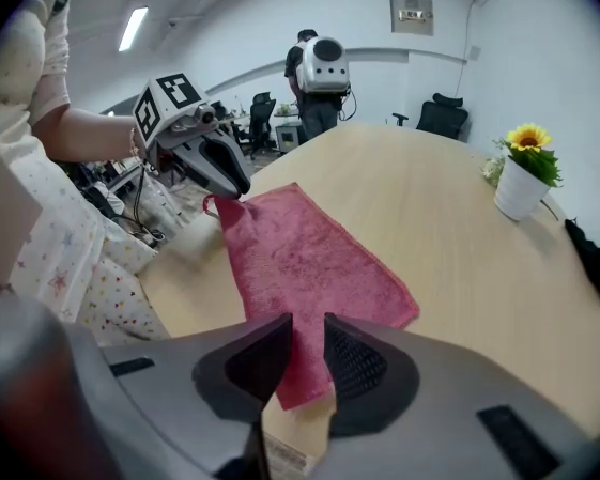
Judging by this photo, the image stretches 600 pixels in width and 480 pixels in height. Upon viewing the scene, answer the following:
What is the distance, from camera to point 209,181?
189mm

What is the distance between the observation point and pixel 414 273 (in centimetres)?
15.0

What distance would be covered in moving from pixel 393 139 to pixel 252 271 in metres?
0.59

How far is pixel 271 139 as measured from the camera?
2340 mm

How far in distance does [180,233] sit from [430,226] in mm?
398

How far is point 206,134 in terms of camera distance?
7.69 inches

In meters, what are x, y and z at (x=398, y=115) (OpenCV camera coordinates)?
(0.919, -1.183, 1.141)

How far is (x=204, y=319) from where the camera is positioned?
0.15 metres

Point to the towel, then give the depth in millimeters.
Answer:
(311,259), 181 millimeters

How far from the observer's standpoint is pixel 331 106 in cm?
94.1

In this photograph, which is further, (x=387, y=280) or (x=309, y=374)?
(x=387, y=280)

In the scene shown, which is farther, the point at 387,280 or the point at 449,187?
the point at 449,187

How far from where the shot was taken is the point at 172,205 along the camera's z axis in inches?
64.64

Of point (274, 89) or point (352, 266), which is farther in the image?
point (274, 89)

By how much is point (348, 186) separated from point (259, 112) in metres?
2.39

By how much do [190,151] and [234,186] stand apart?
7.5 centimetres

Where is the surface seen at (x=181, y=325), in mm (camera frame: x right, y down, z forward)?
(-131, 94, 145)

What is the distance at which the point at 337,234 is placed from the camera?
0.20m
